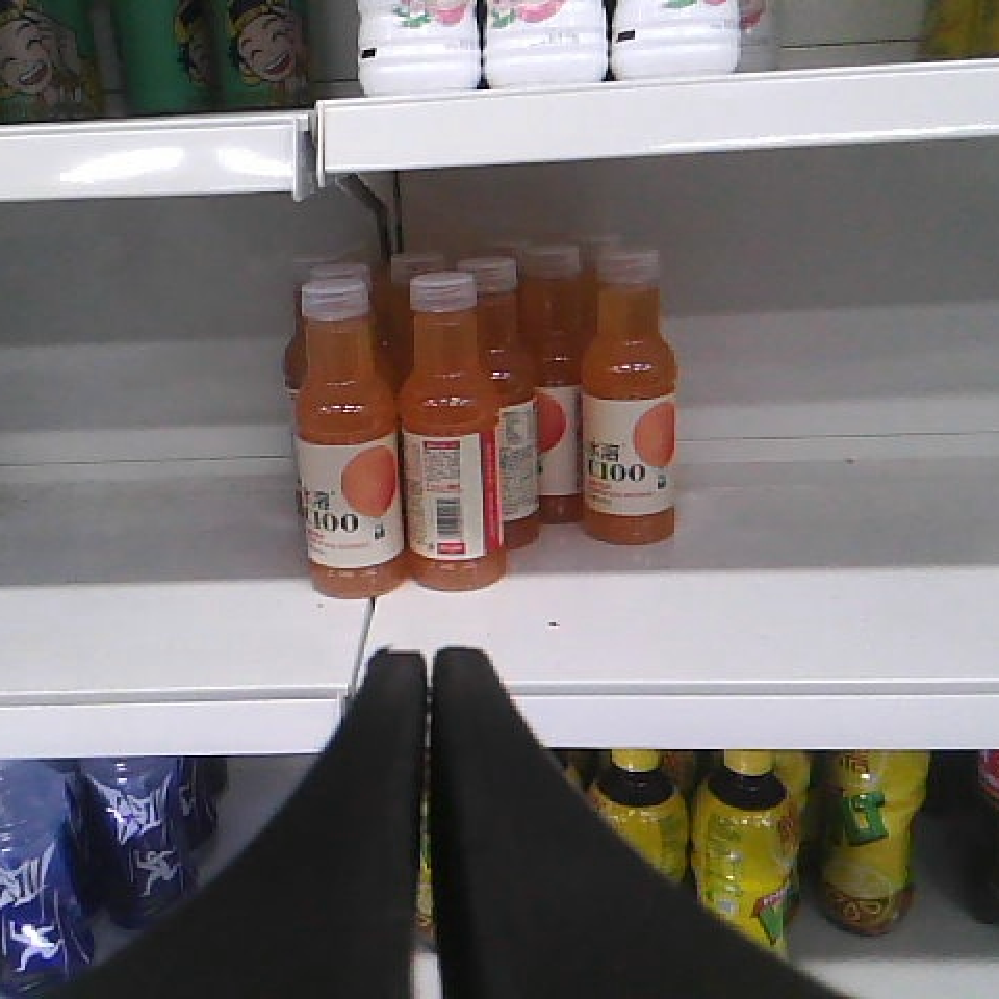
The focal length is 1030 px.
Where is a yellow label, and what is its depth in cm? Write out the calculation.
Position in the image: (744, 852)
Edge pixels: (691, 864), (792, 875)
Size in the image = sqrt((792 - 691)**2 + (875 - 864)**2) = 102 px
Actual size ~ 6.1 cm
Depth = focal length * actual size / size in the image = 1030 * 6.1 / 102 = 61.6 cm
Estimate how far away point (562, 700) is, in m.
0.541
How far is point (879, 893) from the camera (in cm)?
73.0
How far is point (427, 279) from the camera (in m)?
0.611
